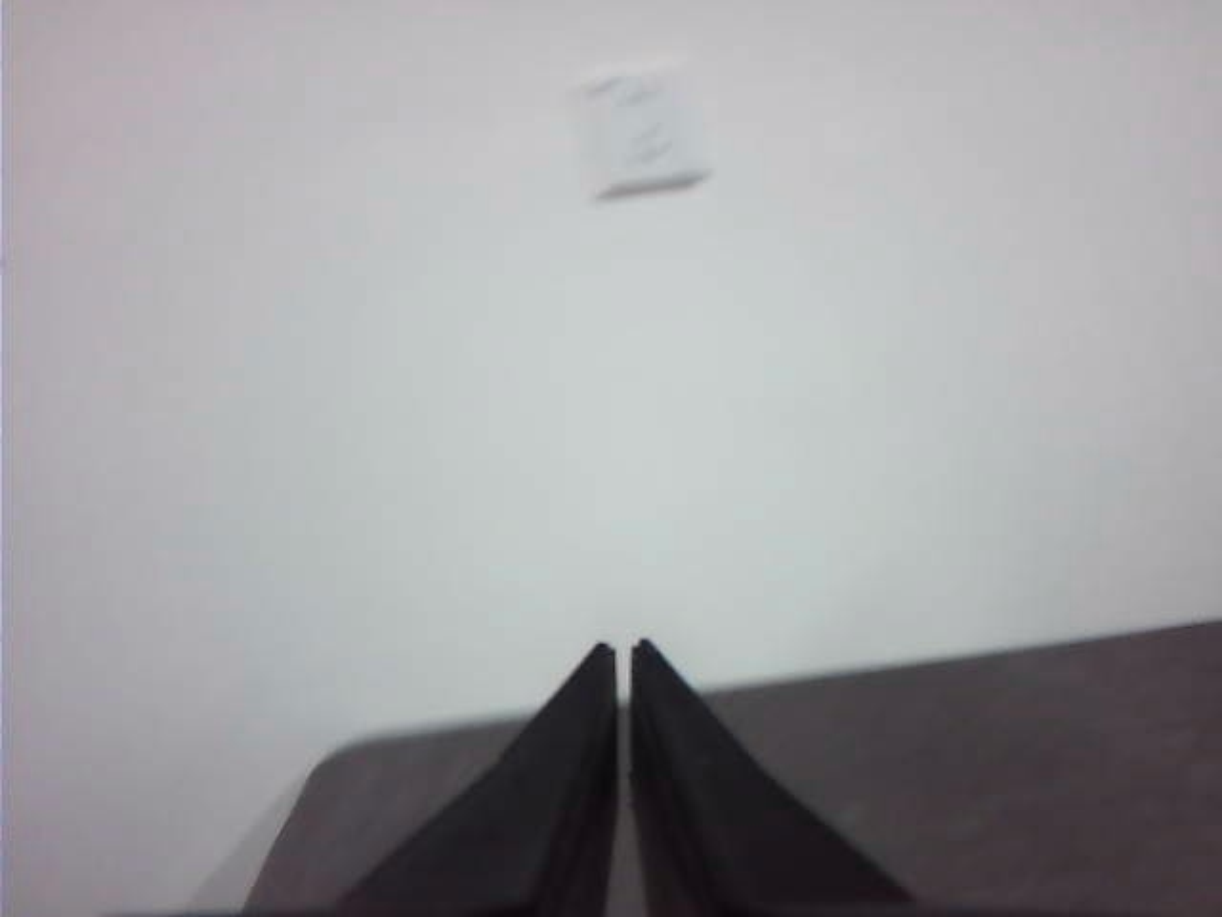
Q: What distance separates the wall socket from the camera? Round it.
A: 72 centimetres
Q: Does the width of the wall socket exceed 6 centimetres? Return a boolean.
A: true
